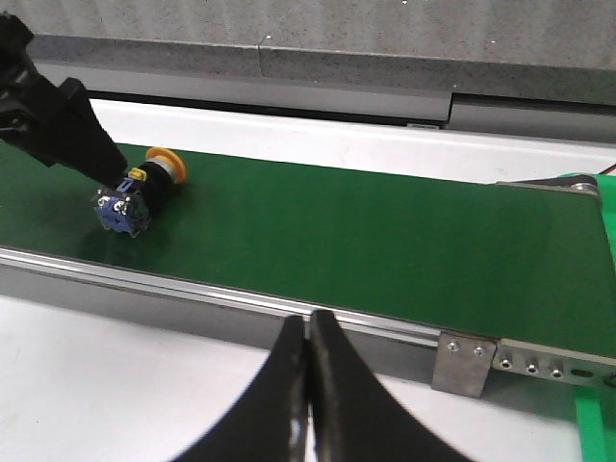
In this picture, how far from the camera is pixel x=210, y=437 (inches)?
2.6 inches
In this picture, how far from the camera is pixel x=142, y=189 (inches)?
14.6 inches
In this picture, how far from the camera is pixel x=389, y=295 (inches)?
12.5 inches
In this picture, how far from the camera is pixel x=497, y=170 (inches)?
20.2 inches
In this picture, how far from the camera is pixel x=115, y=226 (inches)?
14.4 inches
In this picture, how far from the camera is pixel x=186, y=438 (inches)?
13.0 inches
